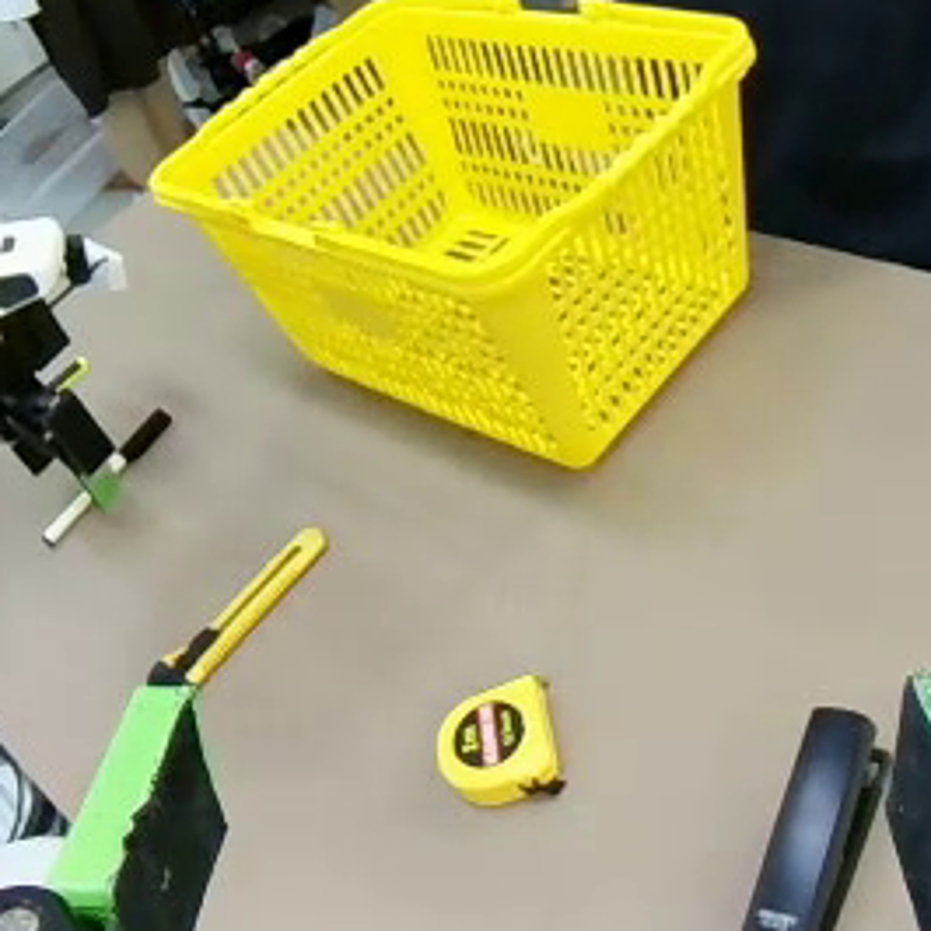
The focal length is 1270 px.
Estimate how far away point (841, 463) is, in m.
0.704
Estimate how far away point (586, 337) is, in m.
0.701
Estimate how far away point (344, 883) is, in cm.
59.3
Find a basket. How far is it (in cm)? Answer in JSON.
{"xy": [474, 201], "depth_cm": 99.7}
